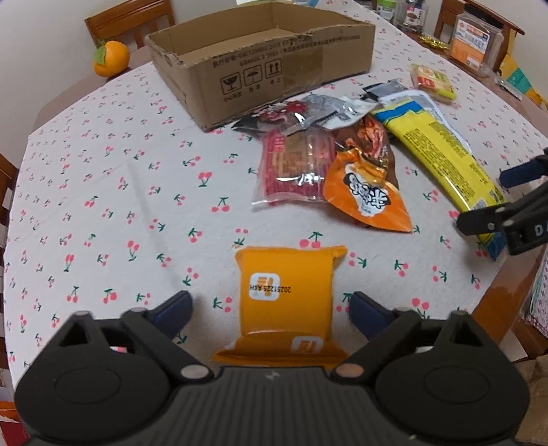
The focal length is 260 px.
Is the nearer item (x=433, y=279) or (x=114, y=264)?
(x=433, y=279)

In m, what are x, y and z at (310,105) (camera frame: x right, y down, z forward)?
(0.032, -0.102, 0.212)

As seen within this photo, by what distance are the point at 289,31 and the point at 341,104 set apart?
1.017 ft

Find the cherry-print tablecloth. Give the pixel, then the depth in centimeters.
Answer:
(109,192), 22.3 centimeters

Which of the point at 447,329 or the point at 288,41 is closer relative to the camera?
the point at 447,329

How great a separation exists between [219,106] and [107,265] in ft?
0.59

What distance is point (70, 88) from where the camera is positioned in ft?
1.41

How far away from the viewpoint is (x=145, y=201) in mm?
213

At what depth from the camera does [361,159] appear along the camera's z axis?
18.7 centimetres

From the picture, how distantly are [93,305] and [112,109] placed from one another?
0.30m

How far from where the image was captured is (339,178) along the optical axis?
0.588 feet

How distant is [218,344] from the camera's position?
0.15 metres

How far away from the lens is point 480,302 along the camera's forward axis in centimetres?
14.5

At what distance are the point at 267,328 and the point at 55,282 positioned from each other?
0.20 m

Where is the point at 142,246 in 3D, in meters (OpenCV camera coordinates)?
(-0.103, 0.018, 0.188)

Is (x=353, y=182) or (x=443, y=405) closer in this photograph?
(x=443, y=405)

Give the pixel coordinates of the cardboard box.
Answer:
[261,54]

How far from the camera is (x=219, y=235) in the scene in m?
0.19

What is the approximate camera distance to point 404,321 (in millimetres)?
82
